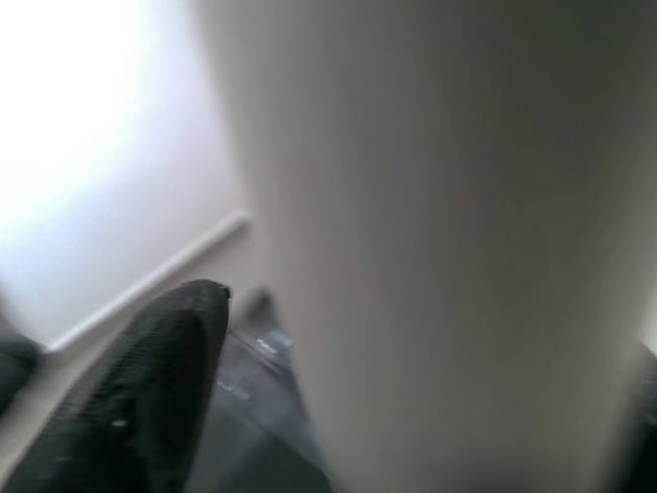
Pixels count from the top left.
Along the camera's viewing axis, pixel (156, 325) is 8cm out.
Measured from the camera, pixel (171, 340) is 8cm away.
Looking at pixel (118, 379) and pixel (500, 71), what sits nearer the lens is pixel (118, 379).
Out of pixel (151, 341) and pixel (214, 287), closest to the camera is pixel (151, 341).
From the lens, pixel (98, 410) is about 6cm away.
The distance from pixel (171, 340) to pixel (118, 379) is 1cm.
Pixel (214, 287) lies at a distance from pixel (156, 325) of about 2cm.
